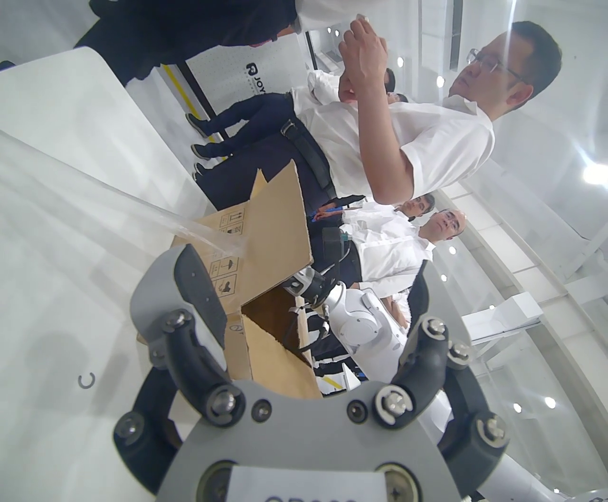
Between pixel 175,294 and pixel 373,135, the object deeper in the scene is pixel 373,135.
The depth of pixel 402,168 exceeds that of pixel 121,218 by 20.2 cm.
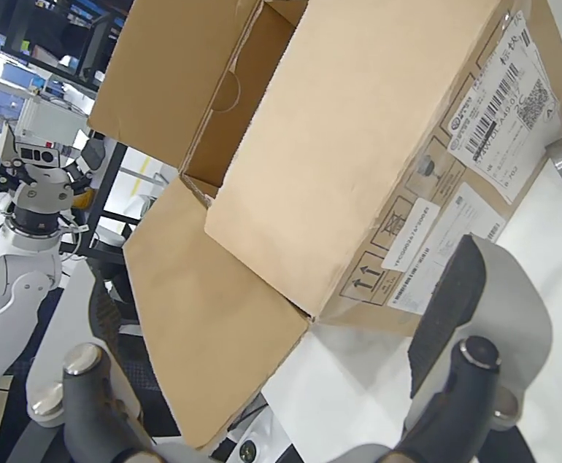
Between pixel 494,277 and pixel 541,429, the object deeper in the scene is pixel 541,429.
The depth of pixel 548,412 exceeds that of pixel 470,89 by 5.2 cm.
